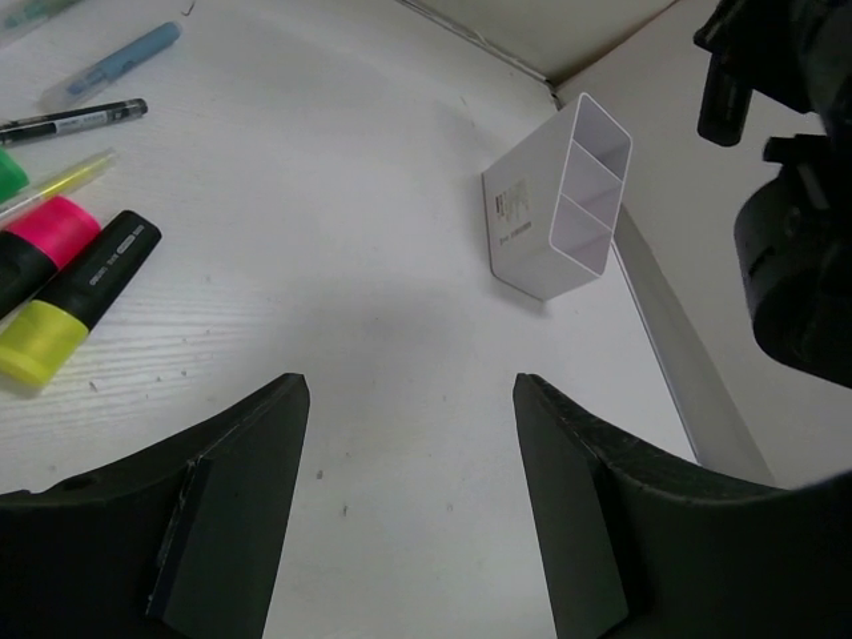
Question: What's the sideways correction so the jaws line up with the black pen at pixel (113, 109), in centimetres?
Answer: The horizontal offset in the image from the tool tip to the black pen at pixel (113, 109) is 17.7 centimetres left.

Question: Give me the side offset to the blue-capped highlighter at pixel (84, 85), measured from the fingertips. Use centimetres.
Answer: The lateral offset of the blue-capped highlighter at pixel (84, 85) from the gripper fingertips is 19.1 centimetres left.

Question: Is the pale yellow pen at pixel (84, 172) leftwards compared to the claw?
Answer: Yes

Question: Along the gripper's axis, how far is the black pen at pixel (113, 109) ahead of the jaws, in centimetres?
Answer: In the pointing direction, the distance still to close between the jaws and the black pen at pixel (113, 109) is 20.6 centimetres.

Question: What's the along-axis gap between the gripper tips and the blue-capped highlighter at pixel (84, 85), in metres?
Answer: Along where the gripper points, the separation between its tips and the blue-capped highlighter at pixel (84, 85) is 0.212 metres.

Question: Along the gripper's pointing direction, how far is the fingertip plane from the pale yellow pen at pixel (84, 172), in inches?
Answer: The along-axis distance from the fingertips to the pale yellow pen at pixel (84, 172) works out to 6.2 inches.

